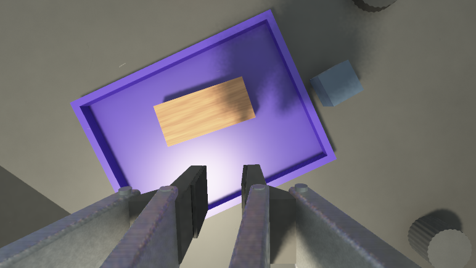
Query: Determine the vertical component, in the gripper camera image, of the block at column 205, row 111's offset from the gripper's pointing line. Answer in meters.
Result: up by 0.033 m
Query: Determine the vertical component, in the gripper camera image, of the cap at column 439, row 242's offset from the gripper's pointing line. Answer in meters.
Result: down by 0.086 m
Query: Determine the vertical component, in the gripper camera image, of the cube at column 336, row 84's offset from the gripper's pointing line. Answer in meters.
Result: up by 0.056 m
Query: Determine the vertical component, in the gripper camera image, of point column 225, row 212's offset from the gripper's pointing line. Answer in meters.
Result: down by 0.070 m
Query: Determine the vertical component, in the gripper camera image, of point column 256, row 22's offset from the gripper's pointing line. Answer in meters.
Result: up by 0.111 m
